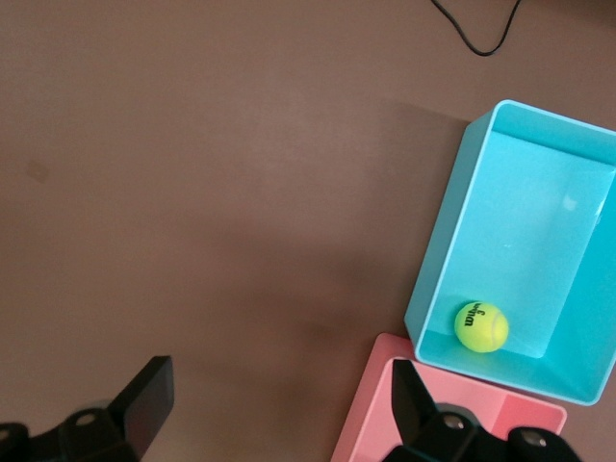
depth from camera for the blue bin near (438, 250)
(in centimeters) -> Looks like 47.9 centimeters.
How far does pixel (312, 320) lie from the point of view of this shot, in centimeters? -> Approximately 54.6 centimeters.
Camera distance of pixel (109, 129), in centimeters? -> 51.0 centimeters.
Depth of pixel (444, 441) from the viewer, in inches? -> It's roughly 3.8 inches from the lens.
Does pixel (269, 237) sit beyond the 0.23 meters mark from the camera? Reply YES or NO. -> YES
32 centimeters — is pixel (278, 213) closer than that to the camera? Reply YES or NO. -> NO
